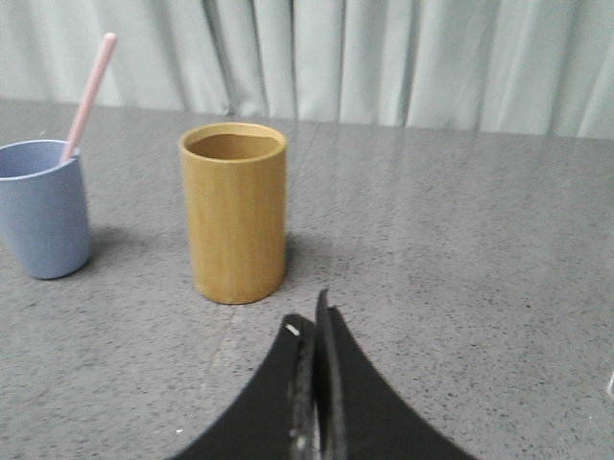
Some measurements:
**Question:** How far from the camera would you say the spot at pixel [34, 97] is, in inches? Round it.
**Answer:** 34 inches from the camera.

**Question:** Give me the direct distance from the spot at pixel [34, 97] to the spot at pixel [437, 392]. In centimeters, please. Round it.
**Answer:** About 86 centimeters apart.

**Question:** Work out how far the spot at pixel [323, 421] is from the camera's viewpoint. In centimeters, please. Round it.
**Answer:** It's 9 centimeters away.

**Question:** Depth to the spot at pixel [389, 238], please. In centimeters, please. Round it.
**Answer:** Roughly 48 centimeters from the viewpoint.

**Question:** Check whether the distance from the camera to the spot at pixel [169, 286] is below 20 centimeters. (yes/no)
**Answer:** no

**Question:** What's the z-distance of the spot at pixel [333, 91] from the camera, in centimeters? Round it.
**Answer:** Looks like 75 centimeters.

